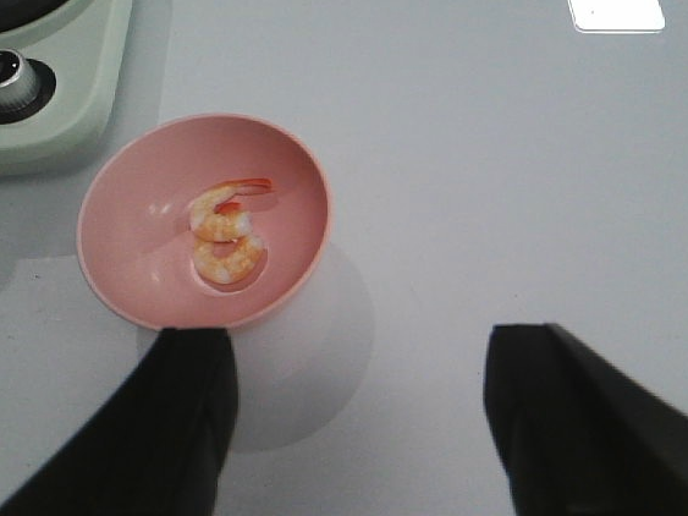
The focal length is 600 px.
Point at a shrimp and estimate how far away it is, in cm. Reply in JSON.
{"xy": [219, 219], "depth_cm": 35.7}
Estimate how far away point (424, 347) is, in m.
0.345
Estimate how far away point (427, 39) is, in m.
0.466
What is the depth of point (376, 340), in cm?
34.7
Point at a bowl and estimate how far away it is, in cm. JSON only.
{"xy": [135, 235], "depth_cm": 34.9}
